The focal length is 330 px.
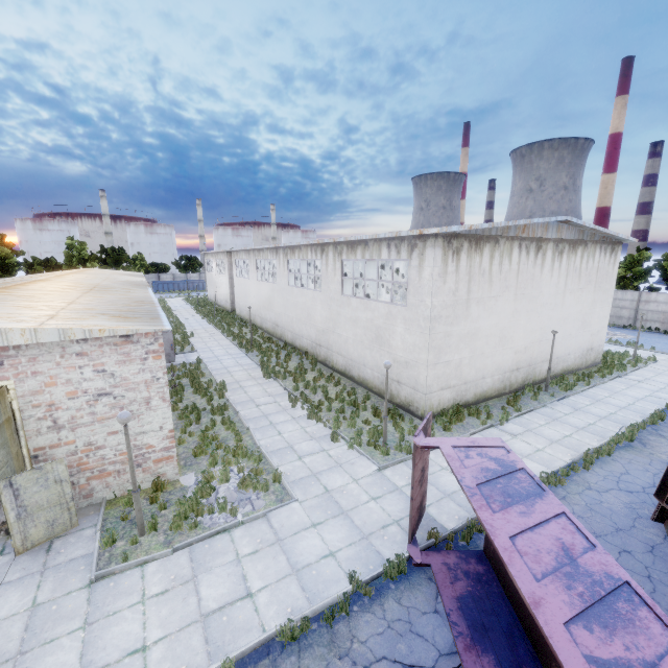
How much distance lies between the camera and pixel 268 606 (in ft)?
22.7

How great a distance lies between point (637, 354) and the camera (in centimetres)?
2378

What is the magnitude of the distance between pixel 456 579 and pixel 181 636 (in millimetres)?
5714

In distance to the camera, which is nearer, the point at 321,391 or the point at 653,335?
the point at 321,391

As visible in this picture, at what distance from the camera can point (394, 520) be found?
9.19 metres

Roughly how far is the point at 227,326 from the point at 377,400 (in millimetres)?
21952

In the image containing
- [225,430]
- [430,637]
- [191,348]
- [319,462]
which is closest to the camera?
[430,637]

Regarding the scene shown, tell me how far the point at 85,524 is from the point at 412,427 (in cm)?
1098

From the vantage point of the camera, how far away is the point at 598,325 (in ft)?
70.3

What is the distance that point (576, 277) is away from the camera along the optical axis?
62.0ft

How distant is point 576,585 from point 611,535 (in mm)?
6609

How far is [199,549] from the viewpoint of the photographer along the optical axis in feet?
27.2

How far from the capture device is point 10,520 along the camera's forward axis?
7746 millimetres

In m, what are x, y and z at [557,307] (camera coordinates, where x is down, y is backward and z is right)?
(-1.48, -18.52, 12.41)

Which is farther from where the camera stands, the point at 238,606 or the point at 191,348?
the point at 191,348

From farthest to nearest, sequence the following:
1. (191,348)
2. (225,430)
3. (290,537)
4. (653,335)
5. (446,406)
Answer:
(653,335), (191,348), (446,406), (225,430), (290,537)

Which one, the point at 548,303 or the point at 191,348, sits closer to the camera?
the point at 548,303

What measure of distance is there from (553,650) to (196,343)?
28579 millimetres

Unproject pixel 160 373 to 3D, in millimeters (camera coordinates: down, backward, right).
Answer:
(1179, -10062, -5236)

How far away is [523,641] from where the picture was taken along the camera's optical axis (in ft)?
20.2

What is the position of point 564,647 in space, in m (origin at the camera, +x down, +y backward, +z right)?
(3.20, -3.41, 2.35)

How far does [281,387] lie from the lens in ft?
61.2

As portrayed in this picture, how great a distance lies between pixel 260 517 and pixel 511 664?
20.5 feet
